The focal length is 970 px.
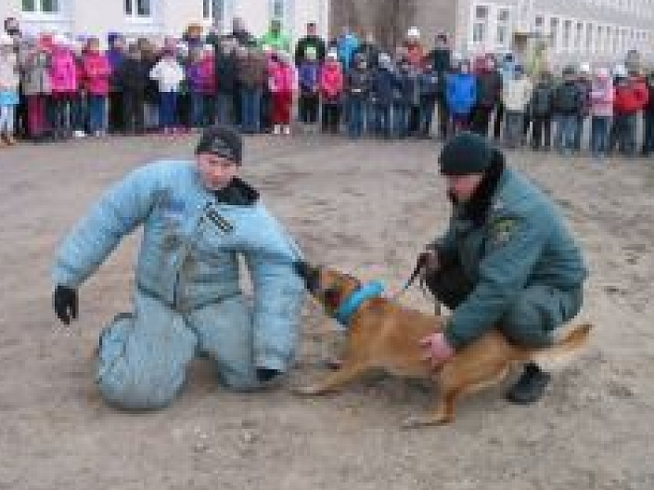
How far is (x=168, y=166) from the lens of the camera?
4.58 meters

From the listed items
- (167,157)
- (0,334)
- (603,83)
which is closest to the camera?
(0,334)

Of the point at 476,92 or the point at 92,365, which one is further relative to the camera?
the point at 476,92

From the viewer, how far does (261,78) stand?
14.3 meters

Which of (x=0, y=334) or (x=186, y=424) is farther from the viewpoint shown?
(x=0, y=334)

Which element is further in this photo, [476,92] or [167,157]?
[476,92]

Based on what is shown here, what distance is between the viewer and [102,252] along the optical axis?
4605 millimetres

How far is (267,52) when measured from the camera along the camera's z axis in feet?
47.9

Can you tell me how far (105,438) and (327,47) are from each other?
41.3 feet

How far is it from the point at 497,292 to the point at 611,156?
10.9 meters

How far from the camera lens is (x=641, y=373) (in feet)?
16.9

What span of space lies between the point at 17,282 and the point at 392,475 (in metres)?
3.52

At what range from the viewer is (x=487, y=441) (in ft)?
14.1

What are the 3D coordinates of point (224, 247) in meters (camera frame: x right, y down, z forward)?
(-0.48, 0.01, 4.54)

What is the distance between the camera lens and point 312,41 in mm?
15489

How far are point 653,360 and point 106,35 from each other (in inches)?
580

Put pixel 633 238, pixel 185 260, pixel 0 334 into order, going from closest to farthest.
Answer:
pixel 185 260 → pixel 0 334 → pixel 633 238

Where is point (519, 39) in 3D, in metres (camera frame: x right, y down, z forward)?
(5.42, -5.80, 27.36)

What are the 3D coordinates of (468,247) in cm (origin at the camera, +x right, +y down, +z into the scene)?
(67, 1, 459)

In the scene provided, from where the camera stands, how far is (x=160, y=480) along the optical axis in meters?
3.89

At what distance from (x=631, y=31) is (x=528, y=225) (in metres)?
61.1

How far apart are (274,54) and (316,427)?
1102 cm

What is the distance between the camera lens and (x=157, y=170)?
455 cm
